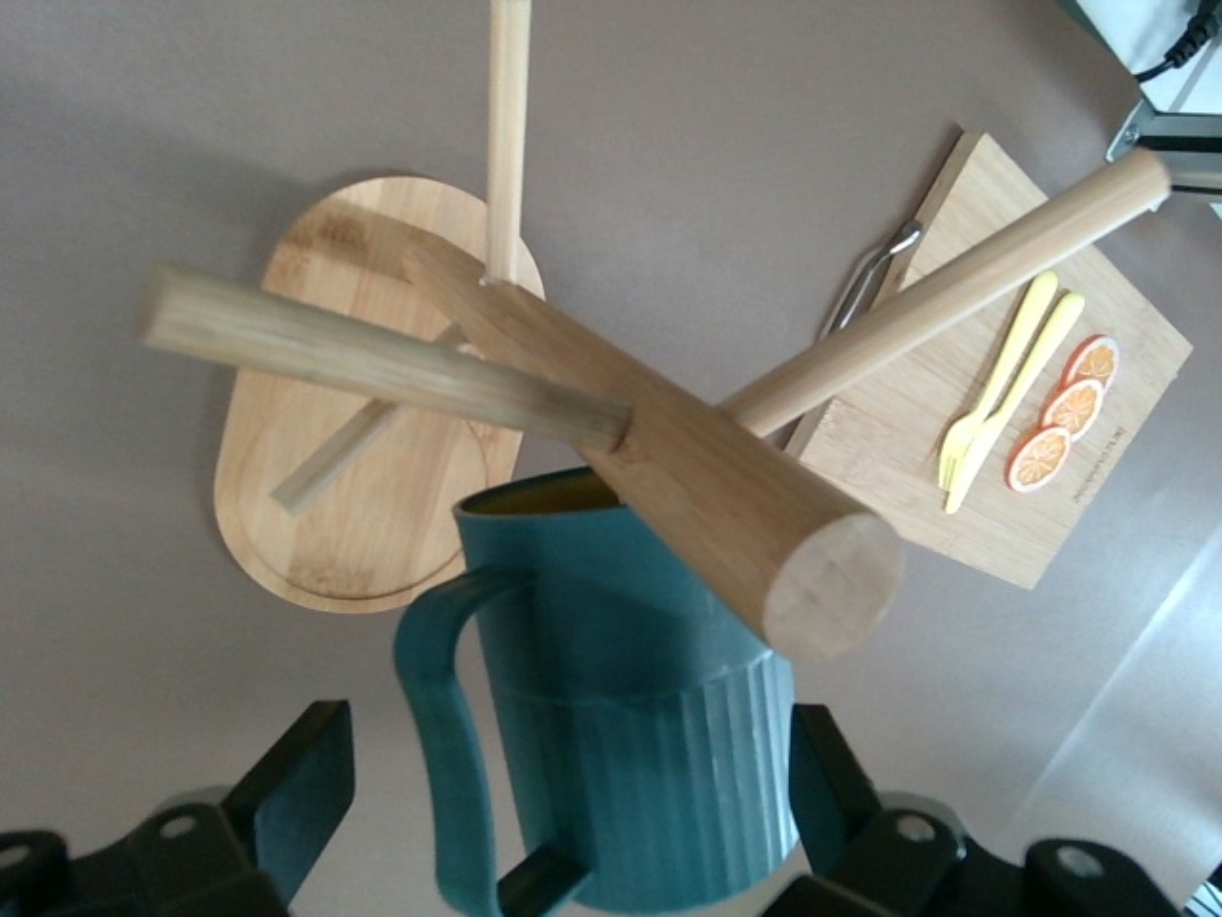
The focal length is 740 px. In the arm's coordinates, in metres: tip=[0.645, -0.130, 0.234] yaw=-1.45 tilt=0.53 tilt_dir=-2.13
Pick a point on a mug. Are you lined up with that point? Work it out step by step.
Mug: at (642, 705)
Spot straight below the gripper: (570, 746)
Offset right in the picture: about 0.012 m
Offset up in the picture: about 0.017 m
Picture right, in the arm's axes = (cos(yaw), sin(yaw)) = (cos(-1.45), sin(-1.45)) = (0.121, -0.993)
Picture up, in the arm's axes = (-sin(yaw), cos(yaw)) = (0.993, 0.121)
Move = offset right * picture right + offset up * picture up = 0.012 * (0.121, -0.993) + 0.017 * (0.993, 0.121) = (0.018, -0.010) m
Goal = tip + move = (0.645, -0.130) + (0.018, -0.010) = (0.663, -0.140) m
Length of the move = sqrt(0.018^2 + (-0.010)^2) = 0.021 m
Lined up (within 0.02 m)? 0.021 >= 0.02, so no
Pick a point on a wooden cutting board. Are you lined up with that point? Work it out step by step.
Wooden cutting board: at (871, 440)
Spot straight below the gripper: (570, 746)
Offset right in the picture: about 0.297 m
Offset up in the picture: about -0.058 m (measured parallel to the ground, though from here the point appears above the landing spot)
Picture right, in the arm's axes = (cos(yaw), sin(yaw)) = (cos(-1.45), sin(-1.45)) = (0.121, -0.993)
Picture up, in the arm's axes = (-sin(yaw), cos(yaw)) = (0.993, 0.121)
Move = offset right * picture right + offset up * picture up = 0.297 * (0.121, -0.993) + (-0.058) * (0.993, 0.121) = (-0.022, -0.302) m
Goal = tip + move = (0.645, -0.130) + (-0.022, -0.302) = (0.623, -0.432) m
Length of the move = sqrt((-0.022)^2 + (-0.302)^2) = 0.303 m
Lined up (within 0.02 m)? 0.303 >= 0.02, so no
